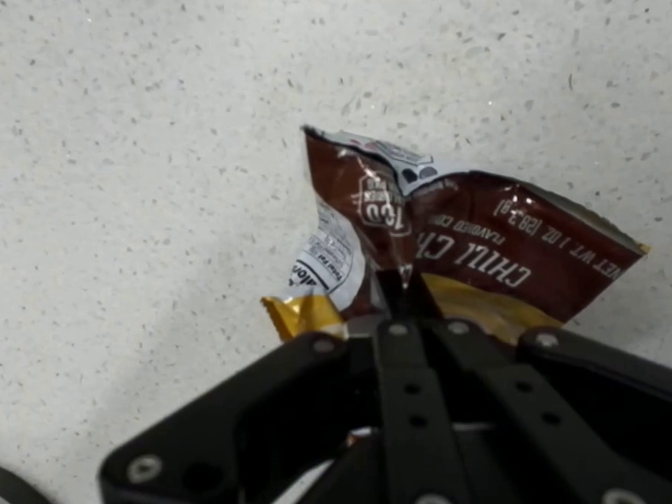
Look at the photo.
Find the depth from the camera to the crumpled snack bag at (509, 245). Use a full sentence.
From the look of it, the crumpled snack bag at (509, 245) is 163 mm from the camera.
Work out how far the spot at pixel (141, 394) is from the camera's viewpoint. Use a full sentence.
In this image, the depth of the spot at pixel (141, 394) is roughly 269 mm.
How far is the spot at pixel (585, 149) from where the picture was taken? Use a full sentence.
The distance between the lens and the spot at pixel (585, 149) is 195 mm.
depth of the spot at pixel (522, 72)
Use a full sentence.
Measured from the camera, the spot at pixel (522, 72) is 189 mm away.
